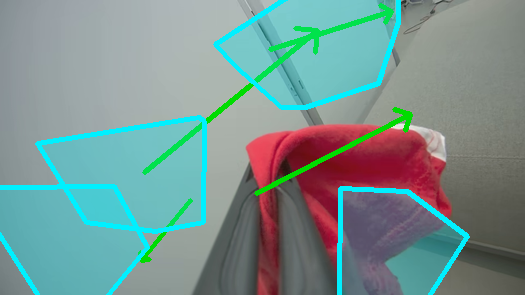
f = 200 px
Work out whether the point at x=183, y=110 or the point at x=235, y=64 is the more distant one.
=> The point at x=235, y=64 is the farther one.
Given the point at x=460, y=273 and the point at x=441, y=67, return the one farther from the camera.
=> The point at x=441, y=67 is farther.
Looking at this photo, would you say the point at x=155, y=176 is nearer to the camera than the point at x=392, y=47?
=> Yes
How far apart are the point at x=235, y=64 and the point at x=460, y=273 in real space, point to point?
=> Just about 80.4 cm.
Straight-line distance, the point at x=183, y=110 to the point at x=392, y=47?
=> ~141.9 cm
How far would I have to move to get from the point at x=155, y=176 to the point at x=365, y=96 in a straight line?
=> The distance is about 105.5 cm.
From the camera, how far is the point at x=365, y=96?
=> 106.2 cm, roughly.
